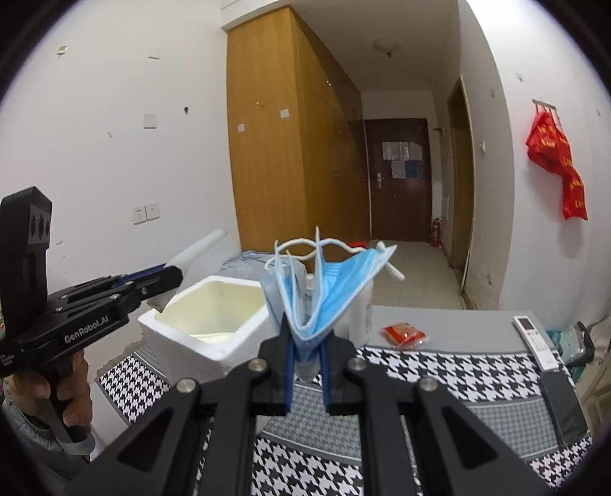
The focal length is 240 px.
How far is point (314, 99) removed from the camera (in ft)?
4.88

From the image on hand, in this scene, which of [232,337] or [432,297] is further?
[432,297]

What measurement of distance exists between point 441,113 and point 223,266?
3307 mm

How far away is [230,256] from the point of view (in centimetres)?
169.3

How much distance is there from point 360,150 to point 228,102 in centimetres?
216.3

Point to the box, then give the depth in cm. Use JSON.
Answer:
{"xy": [183, 336], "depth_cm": 23.0}

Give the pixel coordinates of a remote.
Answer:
(535,340)

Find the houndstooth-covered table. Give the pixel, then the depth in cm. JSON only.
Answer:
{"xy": [439, 366], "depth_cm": 33.4}

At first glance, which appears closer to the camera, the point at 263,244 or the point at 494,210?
the point at 494,210

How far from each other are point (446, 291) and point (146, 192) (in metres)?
2.53

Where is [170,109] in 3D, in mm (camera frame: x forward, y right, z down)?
(1021, -825, -910)

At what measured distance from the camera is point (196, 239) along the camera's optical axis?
1392mm

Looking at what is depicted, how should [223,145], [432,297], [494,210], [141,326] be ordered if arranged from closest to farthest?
1. [141,326]
2. [494,210]
3. [223,145]
4. [432,297]

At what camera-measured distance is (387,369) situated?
1.173 feet

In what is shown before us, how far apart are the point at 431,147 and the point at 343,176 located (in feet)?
6.55

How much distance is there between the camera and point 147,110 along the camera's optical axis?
0.89 metres

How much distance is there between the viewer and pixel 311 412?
0.964 feet

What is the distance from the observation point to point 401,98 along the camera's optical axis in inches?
114.24

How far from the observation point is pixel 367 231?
3.65 metres

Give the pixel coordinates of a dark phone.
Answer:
(561, 405)

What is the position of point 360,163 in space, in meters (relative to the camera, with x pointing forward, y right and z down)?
(3.005, 0.753, -1.339)
